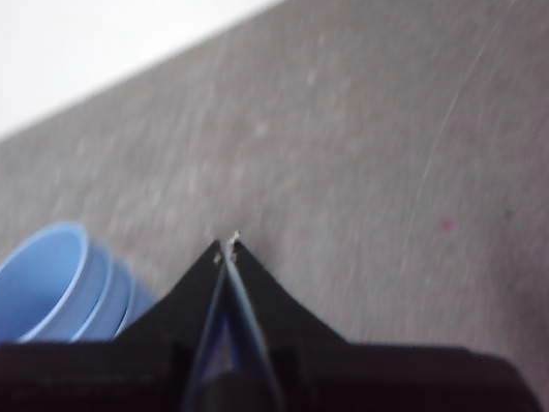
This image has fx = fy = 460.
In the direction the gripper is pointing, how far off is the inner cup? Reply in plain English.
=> Looking down the gripper's axis, the fingertips are behind the inner cup by 0.120 metres.
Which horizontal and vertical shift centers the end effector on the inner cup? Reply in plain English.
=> Relative to where the gripper currently aims, the inner cup lies 0.123 metres to the left and 0.107 metres down.
